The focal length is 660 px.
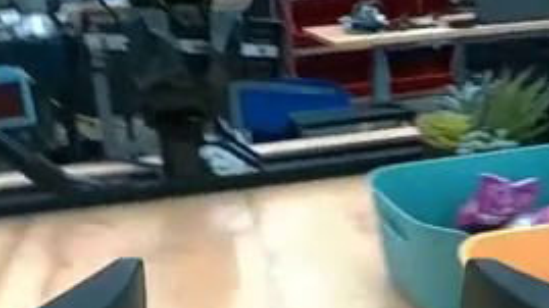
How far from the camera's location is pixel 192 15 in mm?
590

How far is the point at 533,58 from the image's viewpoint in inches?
136.50

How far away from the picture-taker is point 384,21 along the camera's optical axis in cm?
333.5

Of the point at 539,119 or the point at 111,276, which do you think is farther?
the point at 539,119

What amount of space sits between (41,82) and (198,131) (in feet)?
6.992

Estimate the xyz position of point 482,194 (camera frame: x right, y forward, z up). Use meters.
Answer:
(0.161, 0.524, -0.032)

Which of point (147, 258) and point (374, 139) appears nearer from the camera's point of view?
point (147, 258)

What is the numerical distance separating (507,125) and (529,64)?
119.09 inches

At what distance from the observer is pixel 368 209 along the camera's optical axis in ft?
2.272

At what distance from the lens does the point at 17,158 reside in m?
0.716

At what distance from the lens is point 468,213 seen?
1.708ft

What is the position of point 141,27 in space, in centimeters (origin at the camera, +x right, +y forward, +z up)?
(-11.3, 55.8, 10.6)

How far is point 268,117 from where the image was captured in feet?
9.996

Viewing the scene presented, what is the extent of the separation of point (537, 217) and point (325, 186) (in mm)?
292

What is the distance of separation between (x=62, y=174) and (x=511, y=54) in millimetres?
3115

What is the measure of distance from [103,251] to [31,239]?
99 mm

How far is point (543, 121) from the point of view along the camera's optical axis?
69.7cm

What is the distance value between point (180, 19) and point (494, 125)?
0.325 meters

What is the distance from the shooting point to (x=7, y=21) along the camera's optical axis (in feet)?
8.920

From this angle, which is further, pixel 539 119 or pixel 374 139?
pixel 374 139

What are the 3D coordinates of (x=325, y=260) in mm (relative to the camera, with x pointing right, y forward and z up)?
(43, 578, -92)

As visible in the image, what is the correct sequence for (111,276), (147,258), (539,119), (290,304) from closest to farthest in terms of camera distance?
(111,276) → (290,304) → (147,258) → (539,119)

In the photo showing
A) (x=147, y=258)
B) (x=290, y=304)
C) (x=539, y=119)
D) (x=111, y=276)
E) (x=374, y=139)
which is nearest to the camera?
(x=111, y=276)
